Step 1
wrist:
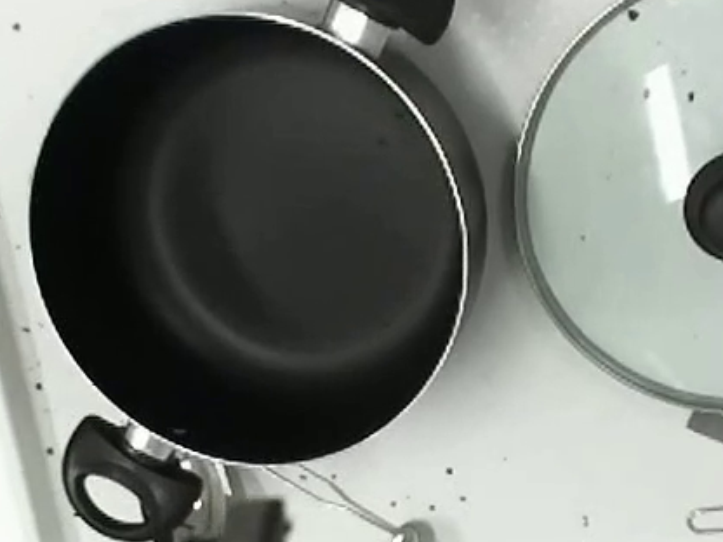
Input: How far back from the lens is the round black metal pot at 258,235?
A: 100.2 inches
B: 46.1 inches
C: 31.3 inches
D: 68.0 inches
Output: C
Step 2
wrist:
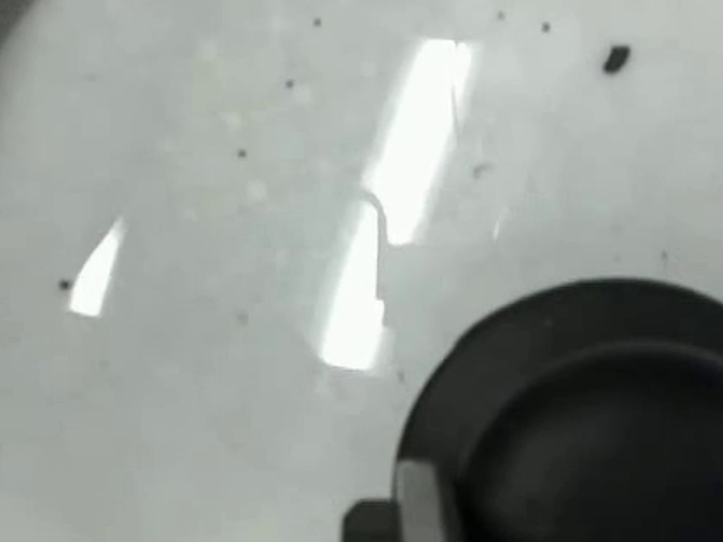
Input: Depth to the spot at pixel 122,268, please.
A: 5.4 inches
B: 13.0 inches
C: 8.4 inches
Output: C
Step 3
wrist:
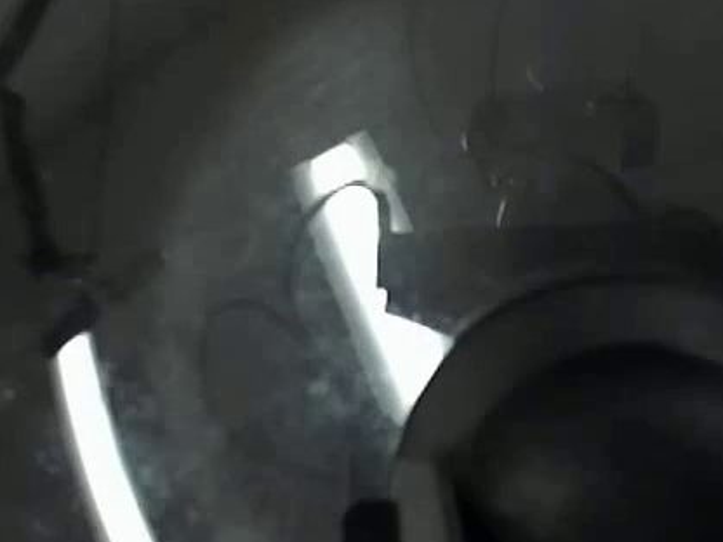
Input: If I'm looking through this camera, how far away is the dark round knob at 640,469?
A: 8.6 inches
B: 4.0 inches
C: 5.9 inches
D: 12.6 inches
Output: C
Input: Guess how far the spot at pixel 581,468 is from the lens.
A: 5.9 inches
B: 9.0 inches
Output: A
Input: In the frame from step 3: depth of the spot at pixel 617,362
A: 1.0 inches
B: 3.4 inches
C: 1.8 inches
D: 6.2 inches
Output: D
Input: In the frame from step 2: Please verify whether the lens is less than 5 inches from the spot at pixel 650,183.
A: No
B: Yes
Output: A
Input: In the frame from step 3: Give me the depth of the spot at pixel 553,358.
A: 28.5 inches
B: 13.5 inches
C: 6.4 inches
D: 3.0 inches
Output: C
